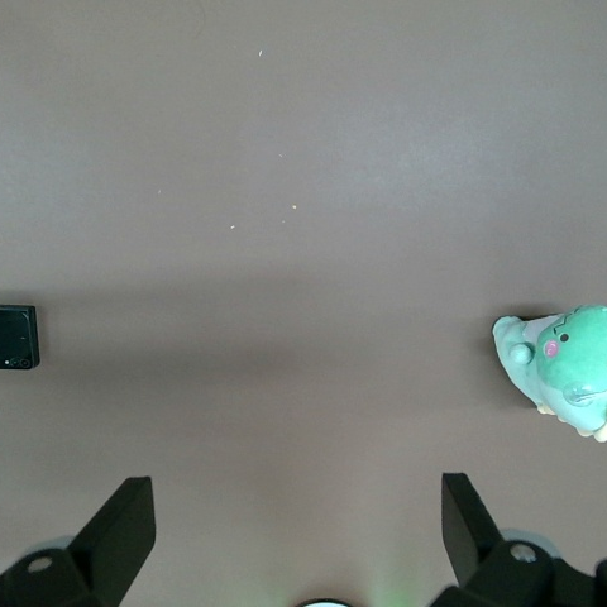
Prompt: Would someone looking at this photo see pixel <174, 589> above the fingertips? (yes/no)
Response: no

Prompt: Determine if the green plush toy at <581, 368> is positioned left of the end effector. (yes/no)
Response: no

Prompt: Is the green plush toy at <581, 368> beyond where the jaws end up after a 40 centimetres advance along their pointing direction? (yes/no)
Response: no

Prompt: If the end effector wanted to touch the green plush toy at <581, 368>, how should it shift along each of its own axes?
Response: 25.0 centimetres right, then 3.4 centimetres down, then 29.1 centimetres forward

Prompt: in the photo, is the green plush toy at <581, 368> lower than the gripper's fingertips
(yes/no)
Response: no

